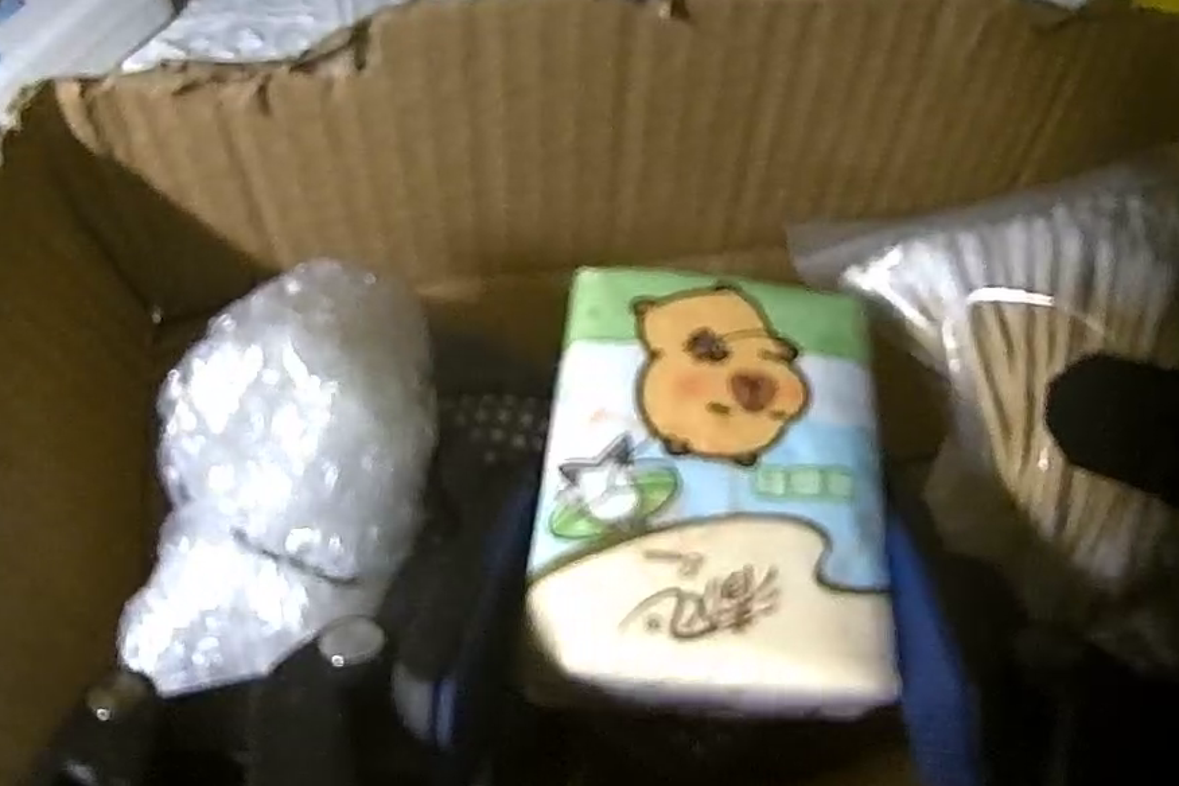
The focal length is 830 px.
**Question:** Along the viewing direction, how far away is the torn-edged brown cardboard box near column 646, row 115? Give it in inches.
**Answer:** around 5.8in

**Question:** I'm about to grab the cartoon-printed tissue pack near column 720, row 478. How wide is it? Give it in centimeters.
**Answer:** around 4.5cm

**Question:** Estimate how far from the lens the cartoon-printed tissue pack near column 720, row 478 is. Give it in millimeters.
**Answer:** around 103mm

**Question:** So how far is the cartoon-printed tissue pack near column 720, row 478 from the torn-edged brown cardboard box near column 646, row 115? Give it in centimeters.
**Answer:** around 7.2cm

